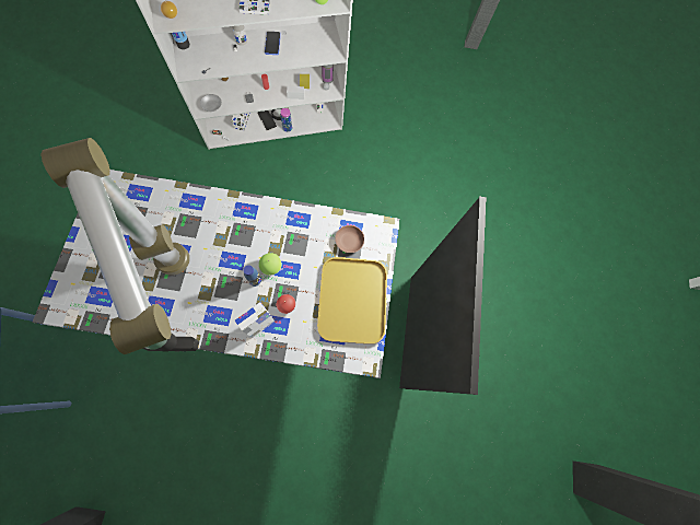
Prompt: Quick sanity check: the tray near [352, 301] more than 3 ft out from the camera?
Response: yes

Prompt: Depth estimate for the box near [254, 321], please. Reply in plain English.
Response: Looks like 3.5 ft.

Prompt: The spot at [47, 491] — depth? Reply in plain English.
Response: The depth is 5.5 ft.

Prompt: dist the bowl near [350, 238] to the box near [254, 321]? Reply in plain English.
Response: Best guess: 1.5 ft.

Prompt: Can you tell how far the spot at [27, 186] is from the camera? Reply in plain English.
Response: Roughly 6.9 ft.

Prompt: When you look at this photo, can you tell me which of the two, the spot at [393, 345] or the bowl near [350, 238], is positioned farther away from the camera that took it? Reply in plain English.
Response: It would be the spot at [393, 345].

